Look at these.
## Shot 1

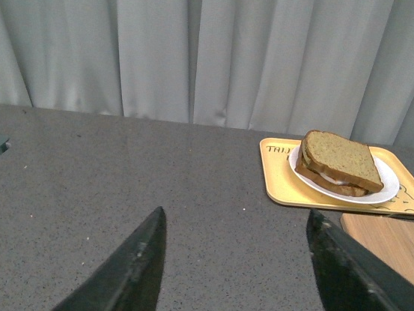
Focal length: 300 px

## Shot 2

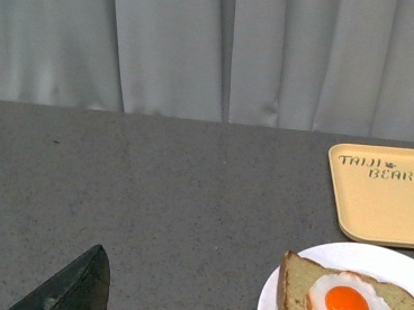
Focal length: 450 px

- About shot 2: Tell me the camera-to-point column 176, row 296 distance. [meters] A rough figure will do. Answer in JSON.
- {"value_m": 0.44}
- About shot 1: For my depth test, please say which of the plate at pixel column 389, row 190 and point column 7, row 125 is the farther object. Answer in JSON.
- {"value": "point column 7, row 125"}
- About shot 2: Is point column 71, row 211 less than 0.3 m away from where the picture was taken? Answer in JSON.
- {"value": false}
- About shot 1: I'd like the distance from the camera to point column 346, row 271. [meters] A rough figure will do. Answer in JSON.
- {"value_m": 0.07}
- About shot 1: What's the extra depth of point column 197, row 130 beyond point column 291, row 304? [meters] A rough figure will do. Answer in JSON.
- {"value_m": 0.39}
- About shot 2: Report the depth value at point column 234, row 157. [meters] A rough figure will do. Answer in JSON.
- {"value_m": 0.68}
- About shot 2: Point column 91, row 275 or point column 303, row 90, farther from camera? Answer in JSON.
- {"value": "point column 303, row 90"}
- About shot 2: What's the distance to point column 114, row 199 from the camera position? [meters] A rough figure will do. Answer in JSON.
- {"value_m": 0.59}
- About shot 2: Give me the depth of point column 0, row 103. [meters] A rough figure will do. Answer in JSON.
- {"value_m": 0.83}
